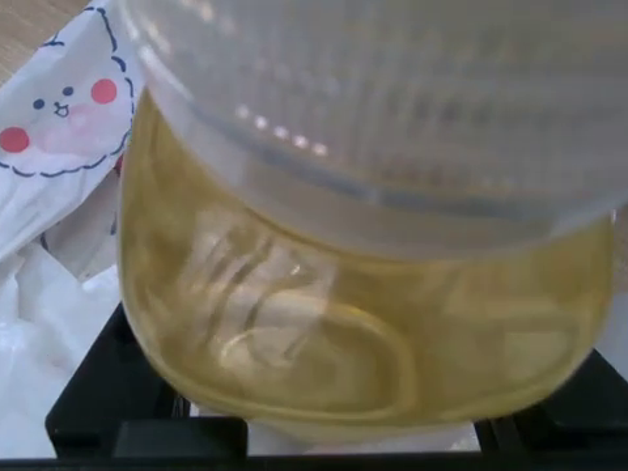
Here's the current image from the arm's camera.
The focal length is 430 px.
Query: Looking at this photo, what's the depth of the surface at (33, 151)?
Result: 16.4 centimeters
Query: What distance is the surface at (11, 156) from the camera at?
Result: 16.0 centimeters
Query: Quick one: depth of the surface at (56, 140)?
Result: 16.7 centimeters
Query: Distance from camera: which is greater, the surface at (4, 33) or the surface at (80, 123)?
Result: the surface at (4, 33)
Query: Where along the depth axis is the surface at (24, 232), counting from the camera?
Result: 15.4 centimeters
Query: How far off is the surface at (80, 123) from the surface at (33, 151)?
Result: 2.2 centimeters
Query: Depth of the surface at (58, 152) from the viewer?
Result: 16.7 centimeters
